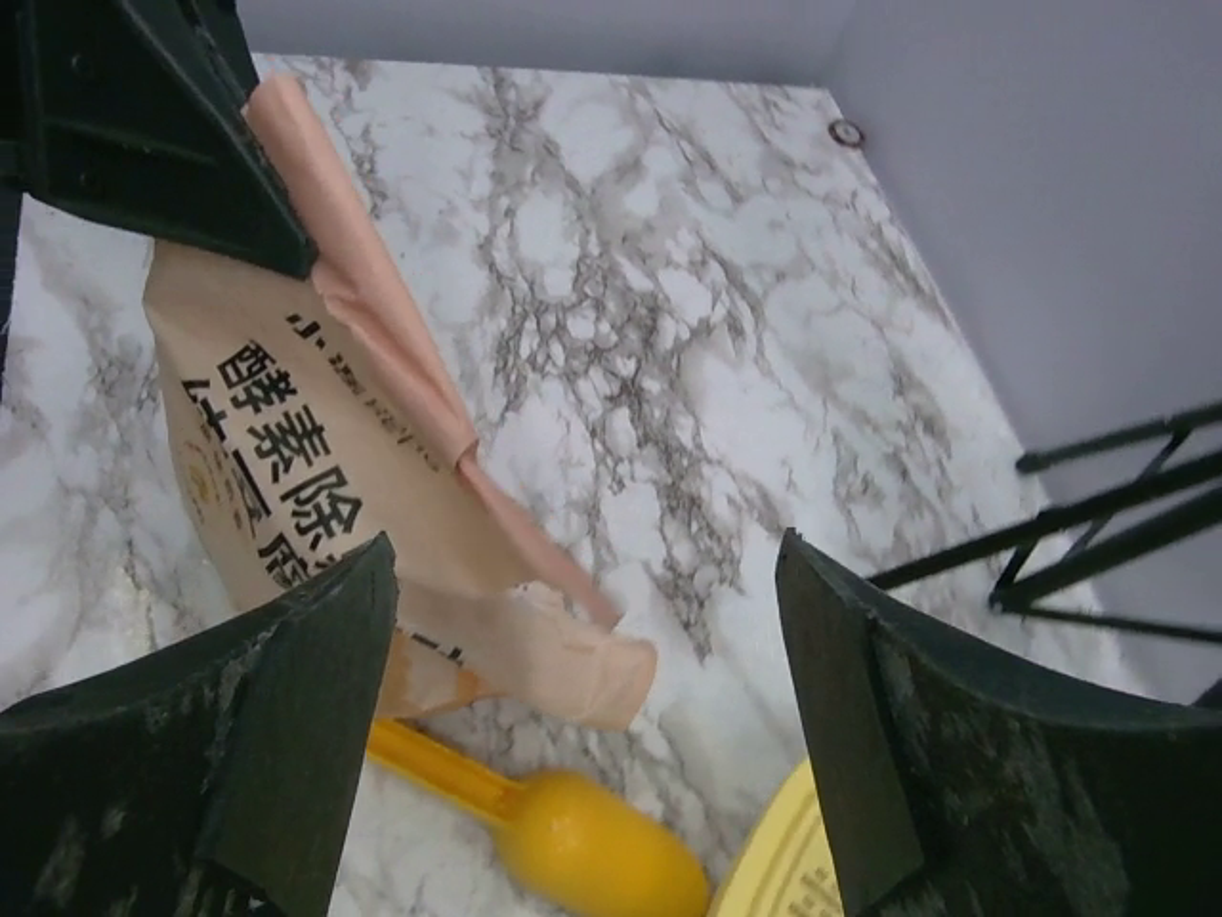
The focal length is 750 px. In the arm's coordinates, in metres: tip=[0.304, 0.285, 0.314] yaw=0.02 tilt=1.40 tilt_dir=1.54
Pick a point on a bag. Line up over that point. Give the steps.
Bag: at (325, 434)
Spot straight below the gripper: (452, 761)
Error right in the image ≈ -0.066 m
Error up in the image ≈ 0.077 m
Image right, in the arm's axes = (cos(yaw), sin(yaw)) = (cos(0.02), sin(0.02)) = (1.000, 0.020)
Image up, in the arm's axes = (-sin(yaw), cos(yaw)) = (-0.020, 1.000)
Move = error right × image right + error up × image up = -0.066 × (1.000, 0.020) + 0.077 × (-0.020, 1.000) = (-0.068, 0.076) m
Goal = tip + move = (0.304, 0.285) + (-0.068, 0.076) = (0.236, 0.361) m
Length of the move = √((-0.068)² + 0.076²) = 0.102 m
Lined up before the move (within 0.02 m)? 0.102 ≥ 0.02, so no
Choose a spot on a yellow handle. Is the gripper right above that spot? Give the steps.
Yellow handle: at (396, 746)
Spot straight below the gripper: (452, 761)
Error right in the image ≈ -0.028 m
Error up in the image ≈ 0.006 m
Image right, in the arm's axes = (cos(yaw), sin(yaw)) = (cos(0.02), sin(0.02)) = (1.000, 0.020)
Image up, in the arm's axes = (-sin(yaw), cos(yaw)) = (-0.020, 1.000)
Move = error right × image right + error up × image up = -0.028 × (1.000, 0.020) + 0.006 × (-0.020, 1.000) = (-0.028, 0.005) m
Goal = tip + move = (0.304, 0.285) + (-0.028, 0.005) = (0.276, 0.290) m
Length of the move = √((-0.028)² + 0.005²) = 0.028 m
Lined up (within 0.02 m)? 0.028 ≥ 0.02, so no
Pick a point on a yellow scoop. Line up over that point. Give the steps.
Yellow scoop: at (575, 845)
Spot straight below the gripper: (452, 761)
Error right in the image ≈ 0.061 m
Error up in the image ≈ -0.039 m
Image right, in the arm's axes = (cos(yaw), sin(yaw)) = (cos(0.02), sin(0.02)) = (1.000, 0.020)
Image up, in the arm's axes = (-sin(yaw), cos(yaw)) = (-0.020, 1.000)
Move = error right × image right + error up × image up = 0.061 × (1.000, 0.020) + (-0.039) × (-0.020, 1.000) = (0.062, -0.038) m
Goal = tip + move = (0.304, 0.285) + (0.062, -0.038) = (0.366, 0.247) m
Length of the move = √(0.062² + (-0.038)²) = 0.073 m
Lined up before the move (within 0.02 m)? 0.073 ≥ 0.02, so no
